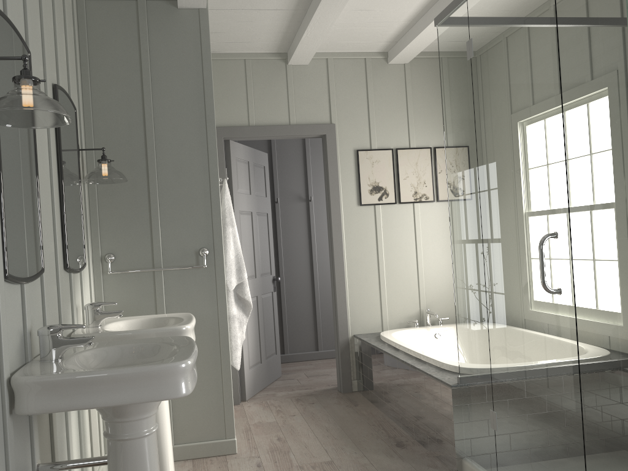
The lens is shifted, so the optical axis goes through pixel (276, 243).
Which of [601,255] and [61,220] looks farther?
[61,220]

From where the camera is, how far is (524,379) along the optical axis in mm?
2238

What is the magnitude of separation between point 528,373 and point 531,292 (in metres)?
0.34

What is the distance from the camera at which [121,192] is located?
3180mm

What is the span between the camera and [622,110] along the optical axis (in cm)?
166

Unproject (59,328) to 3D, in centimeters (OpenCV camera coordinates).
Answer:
(-73, 28, 182)

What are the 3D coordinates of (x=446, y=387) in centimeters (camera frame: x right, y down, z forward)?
(89, 75, 283)

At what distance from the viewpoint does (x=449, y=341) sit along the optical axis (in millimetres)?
4310

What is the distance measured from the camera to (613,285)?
5.69 feet

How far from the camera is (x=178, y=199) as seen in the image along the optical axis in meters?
3.23

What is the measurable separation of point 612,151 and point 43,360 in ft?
6.45

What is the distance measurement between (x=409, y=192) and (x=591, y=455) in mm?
2886

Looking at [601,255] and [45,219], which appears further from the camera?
[45,219]

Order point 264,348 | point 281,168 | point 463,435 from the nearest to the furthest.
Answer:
point 463,435, point 264,348, point 281,168

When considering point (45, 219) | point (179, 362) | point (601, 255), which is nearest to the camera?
point (179, 362)

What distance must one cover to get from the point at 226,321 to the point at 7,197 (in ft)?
5.86

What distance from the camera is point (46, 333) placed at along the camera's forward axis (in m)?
1.81

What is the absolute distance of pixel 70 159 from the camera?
2632 mm

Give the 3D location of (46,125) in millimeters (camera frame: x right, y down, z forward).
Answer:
(-696, -360, 1647)

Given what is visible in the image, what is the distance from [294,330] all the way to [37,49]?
406 centimetres

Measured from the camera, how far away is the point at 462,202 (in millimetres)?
2658

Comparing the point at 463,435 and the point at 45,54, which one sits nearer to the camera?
the point at 45,54

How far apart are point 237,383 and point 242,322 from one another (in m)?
0.98
